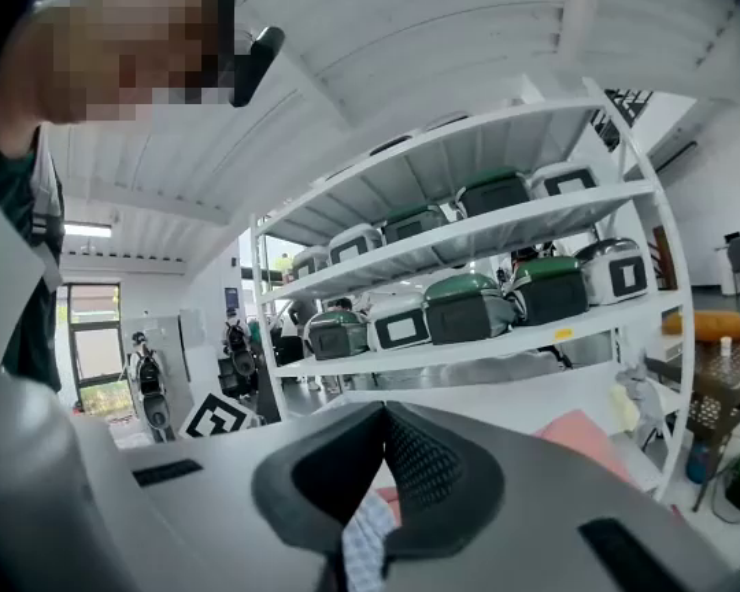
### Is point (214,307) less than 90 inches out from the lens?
Nope

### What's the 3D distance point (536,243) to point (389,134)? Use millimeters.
Roughly 1422 millimeters

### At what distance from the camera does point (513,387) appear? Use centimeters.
Roughly 97.9 centimeters

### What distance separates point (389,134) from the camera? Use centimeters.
Roughly 149.3 centimeters

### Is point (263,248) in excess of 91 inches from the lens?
Yep

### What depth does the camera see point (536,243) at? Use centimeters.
Roughly 95.1 centimeters

